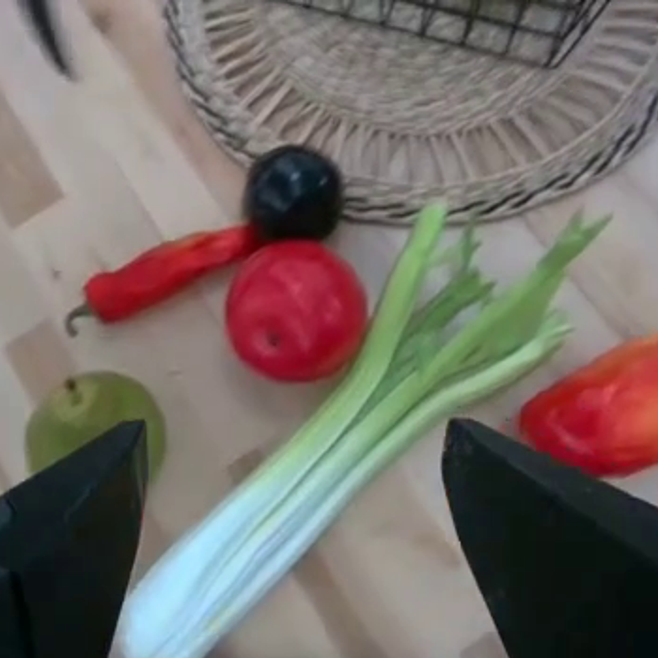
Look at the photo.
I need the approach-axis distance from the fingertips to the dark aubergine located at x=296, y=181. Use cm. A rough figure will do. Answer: 27
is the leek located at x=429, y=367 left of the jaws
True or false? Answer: False.
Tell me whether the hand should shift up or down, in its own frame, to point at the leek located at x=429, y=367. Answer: down
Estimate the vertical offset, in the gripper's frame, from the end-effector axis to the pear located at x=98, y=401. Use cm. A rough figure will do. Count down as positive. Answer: 8
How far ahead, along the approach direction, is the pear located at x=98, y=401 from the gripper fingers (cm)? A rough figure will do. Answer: 18
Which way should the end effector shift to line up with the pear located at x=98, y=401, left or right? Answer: left
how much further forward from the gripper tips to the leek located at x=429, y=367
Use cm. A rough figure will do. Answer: 22
